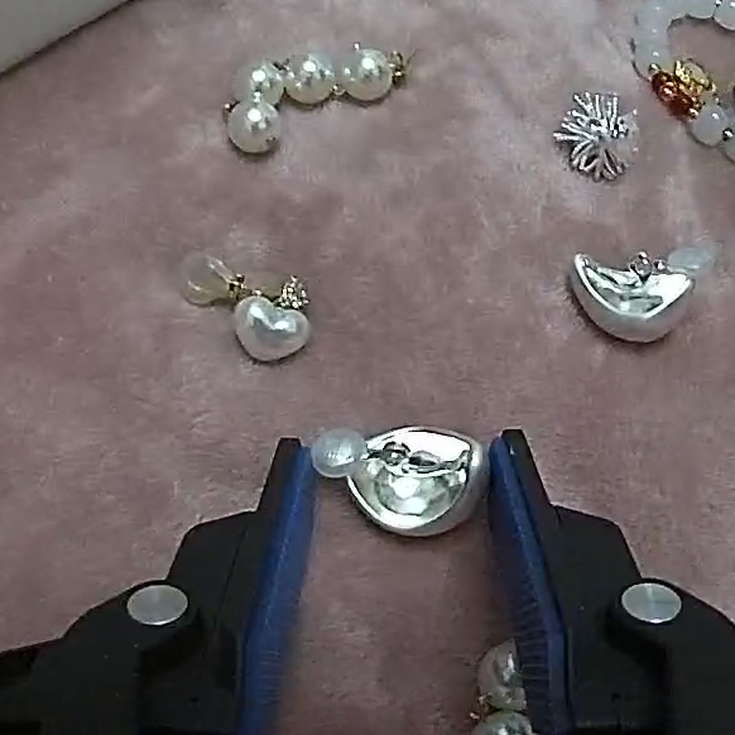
Suppose the silver heart earring seen at column 417, row 495 is pushed on its right side, camera view. Does it slide toward the silver flower brooch? Answer: no
Suppose the silver flower brooch is pushed on its right side, camera view. Does it slide toward the silver heart earring seen at column 417, row 495? Answer: yes
